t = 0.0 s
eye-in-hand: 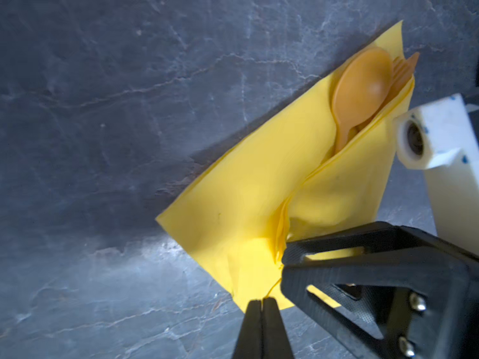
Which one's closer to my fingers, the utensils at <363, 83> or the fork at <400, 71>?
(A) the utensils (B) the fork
A
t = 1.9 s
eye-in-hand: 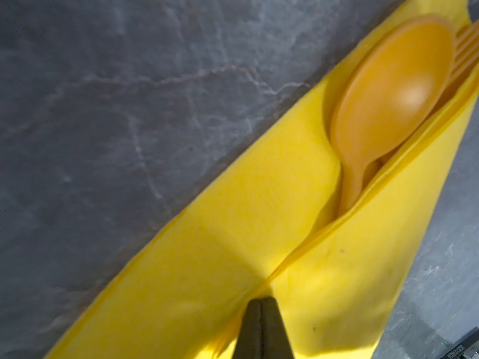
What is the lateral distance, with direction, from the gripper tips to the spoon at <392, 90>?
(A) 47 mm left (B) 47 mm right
B
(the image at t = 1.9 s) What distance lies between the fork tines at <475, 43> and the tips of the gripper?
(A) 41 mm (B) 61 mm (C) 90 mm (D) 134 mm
D
